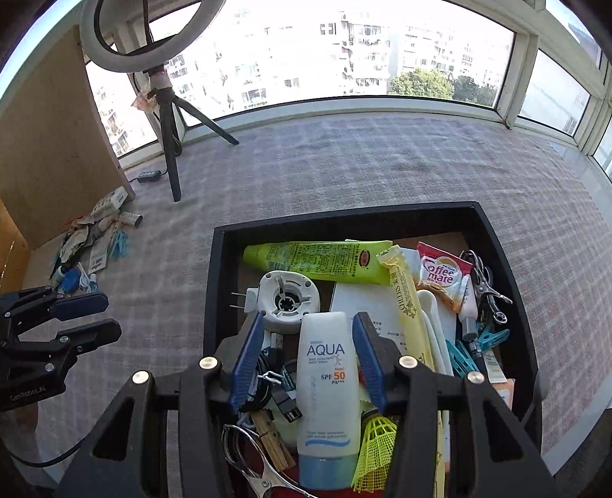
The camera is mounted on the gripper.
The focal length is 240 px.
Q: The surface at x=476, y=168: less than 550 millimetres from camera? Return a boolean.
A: True
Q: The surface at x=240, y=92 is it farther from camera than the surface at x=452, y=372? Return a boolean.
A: True
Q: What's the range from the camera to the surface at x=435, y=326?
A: About 163 millimetres
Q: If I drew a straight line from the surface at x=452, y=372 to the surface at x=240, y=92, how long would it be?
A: About 557 millimetres
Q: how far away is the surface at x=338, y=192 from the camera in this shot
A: About 323 millimetres
